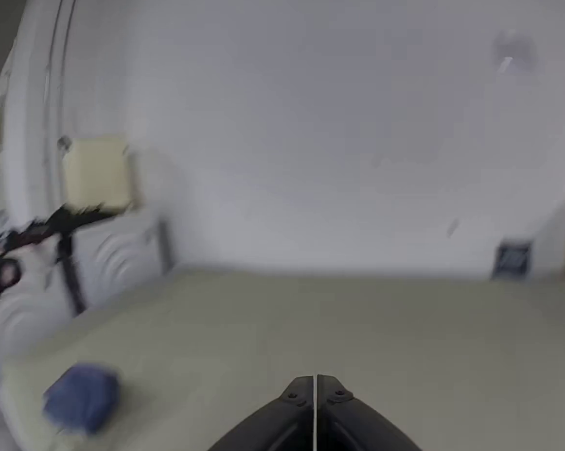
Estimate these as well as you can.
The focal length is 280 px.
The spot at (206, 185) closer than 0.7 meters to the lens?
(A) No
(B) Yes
A
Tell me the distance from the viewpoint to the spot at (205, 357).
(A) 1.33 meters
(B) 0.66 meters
B
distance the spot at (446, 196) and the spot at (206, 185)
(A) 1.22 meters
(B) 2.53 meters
A
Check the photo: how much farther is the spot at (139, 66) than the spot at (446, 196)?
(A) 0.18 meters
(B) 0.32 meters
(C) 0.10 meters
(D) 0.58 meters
D
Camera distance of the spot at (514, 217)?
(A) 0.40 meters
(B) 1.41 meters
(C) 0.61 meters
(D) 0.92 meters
D
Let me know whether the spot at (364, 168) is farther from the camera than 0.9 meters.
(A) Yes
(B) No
A
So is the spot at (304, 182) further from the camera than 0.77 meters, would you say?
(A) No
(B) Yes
B
